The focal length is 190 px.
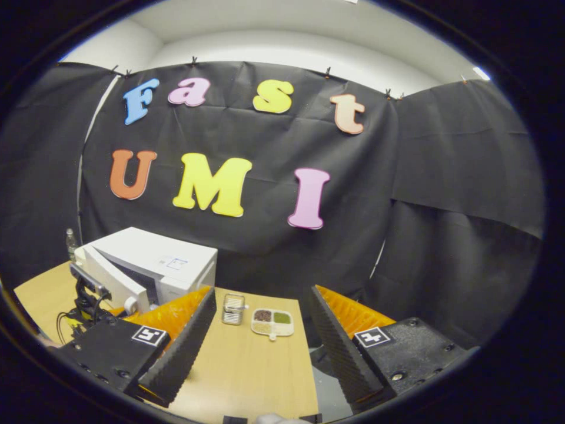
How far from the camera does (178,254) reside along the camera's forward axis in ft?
1.77

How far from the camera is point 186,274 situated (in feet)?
1.45

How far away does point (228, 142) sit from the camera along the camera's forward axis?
0.83 meters

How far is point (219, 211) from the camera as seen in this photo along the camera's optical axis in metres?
0.87

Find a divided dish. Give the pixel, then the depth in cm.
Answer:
(273, 323), 60.5 cm

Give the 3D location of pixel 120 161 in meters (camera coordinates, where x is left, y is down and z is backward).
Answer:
(0.898, -0.343, -0.729)

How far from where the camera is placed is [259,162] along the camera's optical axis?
85.9 cm

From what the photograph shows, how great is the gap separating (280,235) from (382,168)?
2.140ft

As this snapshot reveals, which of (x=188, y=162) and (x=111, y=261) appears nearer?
(x=111, y=261)

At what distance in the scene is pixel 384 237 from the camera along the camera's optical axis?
88.8 cm

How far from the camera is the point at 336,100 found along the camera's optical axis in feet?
2.63

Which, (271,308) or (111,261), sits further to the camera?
(271,308)

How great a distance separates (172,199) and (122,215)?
0.35 metres

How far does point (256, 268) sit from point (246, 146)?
0.68m

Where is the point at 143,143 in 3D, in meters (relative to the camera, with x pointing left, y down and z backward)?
(0.725, -0.428, -0.744)

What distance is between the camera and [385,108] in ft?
2.60

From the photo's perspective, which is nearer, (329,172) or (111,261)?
(111,261)

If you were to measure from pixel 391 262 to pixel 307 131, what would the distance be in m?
0.83
